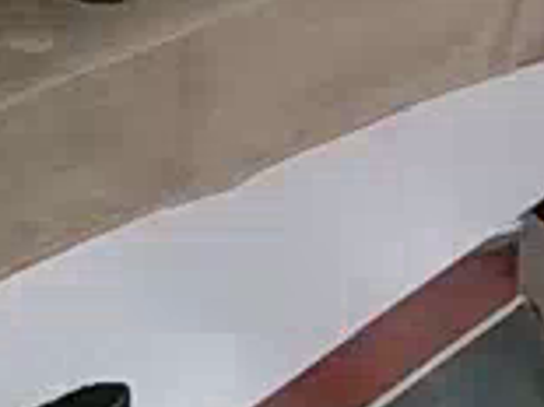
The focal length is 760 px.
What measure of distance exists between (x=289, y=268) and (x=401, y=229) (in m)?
0.09

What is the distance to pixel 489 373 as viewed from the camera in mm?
3662

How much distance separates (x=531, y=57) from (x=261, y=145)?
0.645 ft

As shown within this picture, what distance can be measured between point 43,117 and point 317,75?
0.13m

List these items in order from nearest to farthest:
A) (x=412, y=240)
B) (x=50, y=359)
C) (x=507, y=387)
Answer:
(x=50, y=359) → (x=412, y=240) → (x=507, y=387)

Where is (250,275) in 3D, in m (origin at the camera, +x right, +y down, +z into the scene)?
(-0.011, 0.045, 0.489)

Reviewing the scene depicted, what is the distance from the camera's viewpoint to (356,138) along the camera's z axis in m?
0.45

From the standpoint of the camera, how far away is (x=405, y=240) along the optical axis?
560mm

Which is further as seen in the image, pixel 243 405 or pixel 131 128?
pixel 243 405

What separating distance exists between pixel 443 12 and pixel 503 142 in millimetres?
163

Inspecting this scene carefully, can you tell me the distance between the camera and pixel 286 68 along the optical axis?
0.38m

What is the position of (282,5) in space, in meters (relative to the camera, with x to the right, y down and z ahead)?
(0.006, -0.090, 0.350)

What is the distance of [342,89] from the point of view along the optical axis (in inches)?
16.09

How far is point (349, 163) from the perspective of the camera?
462 mm

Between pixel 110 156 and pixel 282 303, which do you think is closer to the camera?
pixel 110 156

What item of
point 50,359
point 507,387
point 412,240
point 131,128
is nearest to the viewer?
point 131,128

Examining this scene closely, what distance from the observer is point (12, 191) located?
0.35 m

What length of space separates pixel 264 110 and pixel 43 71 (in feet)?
0.40

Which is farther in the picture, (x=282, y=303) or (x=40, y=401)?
(x=282, y=303)

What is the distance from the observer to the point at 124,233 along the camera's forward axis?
0.41 m

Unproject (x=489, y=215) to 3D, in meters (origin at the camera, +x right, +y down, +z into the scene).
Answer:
(0.178, 0.010, 0.605)

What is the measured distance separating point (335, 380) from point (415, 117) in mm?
2341

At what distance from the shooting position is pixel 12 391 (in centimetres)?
44.8
